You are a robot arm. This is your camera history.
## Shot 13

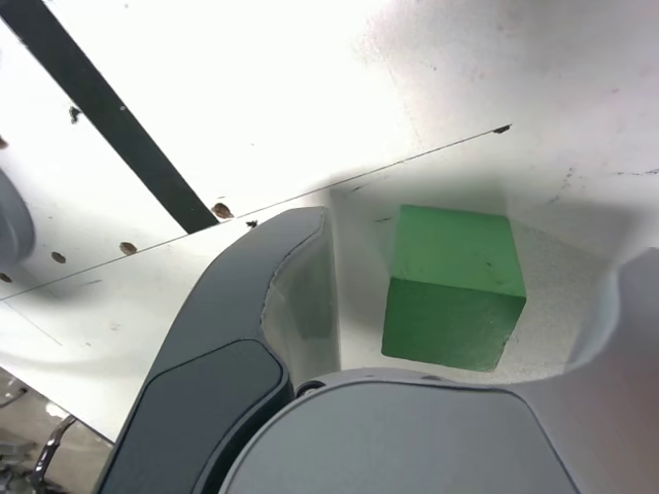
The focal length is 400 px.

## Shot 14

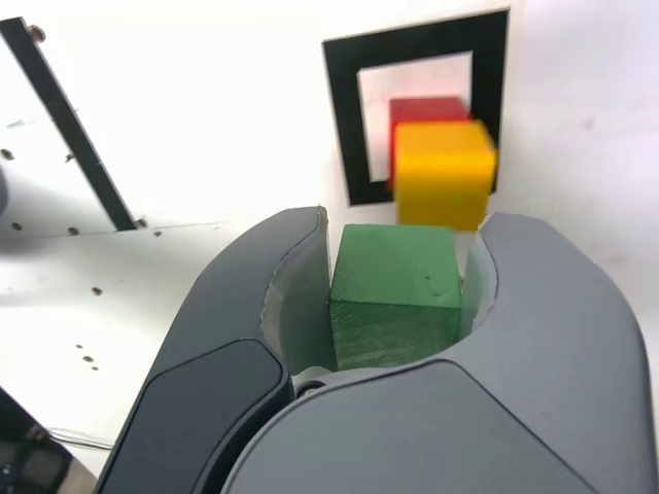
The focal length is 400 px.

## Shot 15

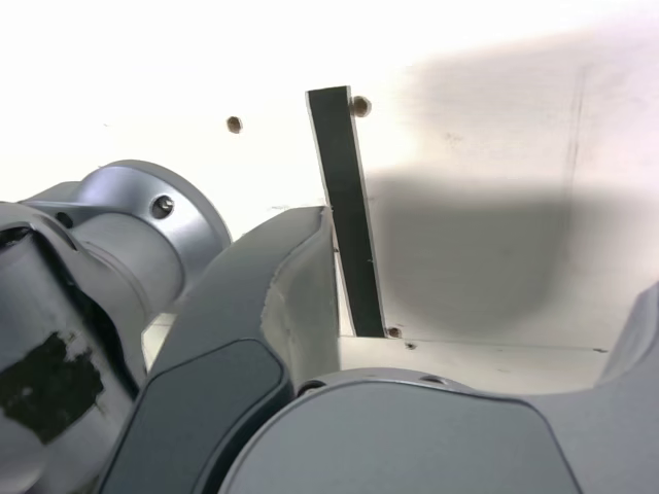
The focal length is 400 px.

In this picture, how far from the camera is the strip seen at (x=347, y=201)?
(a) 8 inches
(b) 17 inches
(a) 8 inches
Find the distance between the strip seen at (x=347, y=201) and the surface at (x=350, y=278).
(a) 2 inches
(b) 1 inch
(a) 2 inches
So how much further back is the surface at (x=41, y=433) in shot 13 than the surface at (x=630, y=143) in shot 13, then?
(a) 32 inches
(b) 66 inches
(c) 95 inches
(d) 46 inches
(c) 95 inches
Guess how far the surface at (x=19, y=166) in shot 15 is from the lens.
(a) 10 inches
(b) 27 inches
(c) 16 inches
(a) 10 inches
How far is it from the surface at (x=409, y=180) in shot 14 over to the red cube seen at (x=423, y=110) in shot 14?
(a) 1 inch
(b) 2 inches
(b) 2 inches
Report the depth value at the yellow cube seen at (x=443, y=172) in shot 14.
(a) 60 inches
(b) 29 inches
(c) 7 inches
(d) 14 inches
(c) 7 inches
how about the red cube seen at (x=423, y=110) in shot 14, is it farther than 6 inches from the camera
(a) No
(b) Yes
(b) Yes
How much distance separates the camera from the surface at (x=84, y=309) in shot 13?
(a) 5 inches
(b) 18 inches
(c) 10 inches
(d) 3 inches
(c) 10 inches
